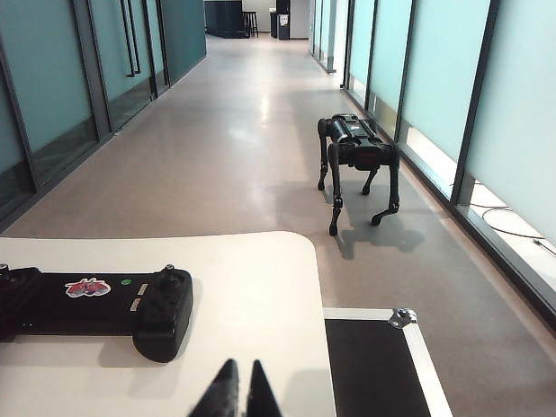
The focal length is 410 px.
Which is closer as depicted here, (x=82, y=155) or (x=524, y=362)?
(x=524, y=362)

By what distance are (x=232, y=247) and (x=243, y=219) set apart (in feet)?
5.084

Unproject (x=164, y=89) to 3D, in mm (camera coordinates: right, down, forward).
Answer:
(-1317, -1381, 4752)

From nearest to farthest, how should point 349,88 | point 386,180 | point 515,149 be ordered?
1. point 515,149
2. point 386,180
3. point 349,88

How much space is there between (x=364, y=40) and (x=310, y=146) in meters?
1.459

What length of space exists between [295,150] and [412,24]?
3.748ft

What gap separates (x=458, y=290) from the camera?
5.282 ft

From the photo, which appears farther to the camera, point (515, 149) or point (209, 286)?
point (515, 149)

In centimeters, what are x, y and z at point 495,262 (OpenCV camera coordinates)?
(93.3, 23.4, 176.2)

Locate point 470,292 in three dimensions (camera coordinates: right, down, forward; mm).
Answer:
(752, 328, 1598)

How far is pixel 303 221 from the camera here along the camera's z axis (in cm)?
210.2

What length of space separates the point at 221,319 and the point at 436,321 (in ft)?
4.010

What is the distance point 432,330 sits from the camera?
1414mm

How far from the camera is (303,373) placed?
1.249ft

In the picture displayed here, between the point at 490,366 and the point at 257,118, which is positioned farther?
the point at 257,118

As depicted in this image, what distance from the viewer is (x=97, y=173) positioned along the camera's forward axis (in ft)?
8.712

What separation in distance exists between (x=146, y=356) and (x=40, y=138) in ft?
7.760

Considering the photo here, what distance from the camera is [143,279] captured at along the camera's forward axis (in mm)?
461

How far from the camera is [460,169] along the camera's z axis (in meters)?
2.074

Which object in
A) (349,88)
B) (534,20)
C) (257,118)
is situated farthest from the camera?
(349,88)

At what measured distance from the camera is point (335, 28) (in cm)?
523.0

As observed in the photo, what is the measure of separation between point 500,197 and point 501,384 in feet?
2.689

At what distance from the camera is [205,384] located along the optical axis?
370mm
